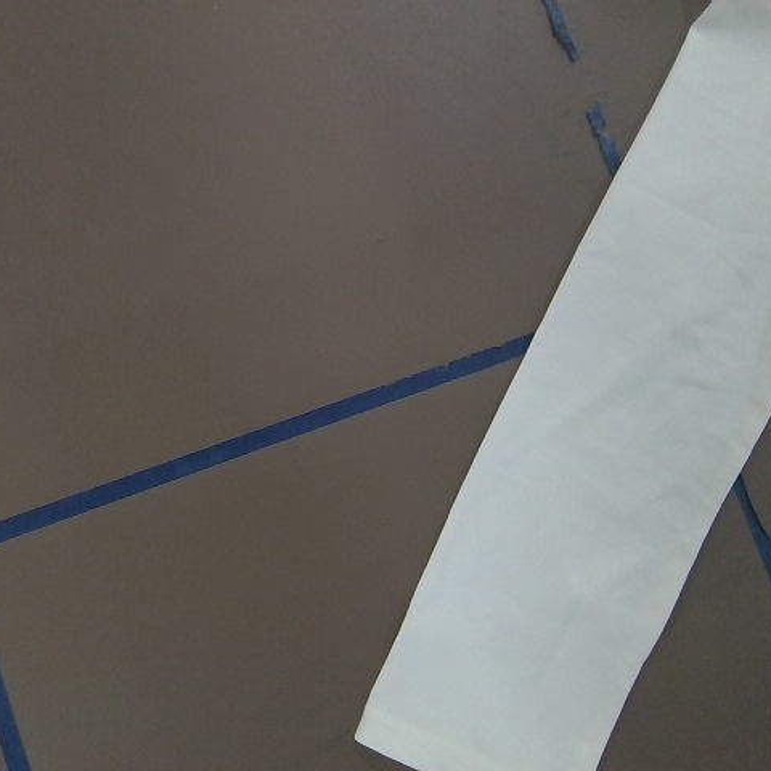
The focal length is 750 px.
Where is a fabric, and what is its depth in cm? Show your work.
Location: (665, 352)
Opposite edges: (531, 347), (748, 453)
Apparent size = sqrt((748 - 531)**2 + (453 - 347)**2) = 242 px
Physical size ~ 13.1 cm
Depth = focal length * physical size / apparent size = 750 * 13.1 / 242 = 40.6 cm
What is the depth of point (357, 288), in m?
0.391
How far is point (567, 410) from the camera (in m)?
0.395
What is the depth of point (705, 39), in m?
0.434
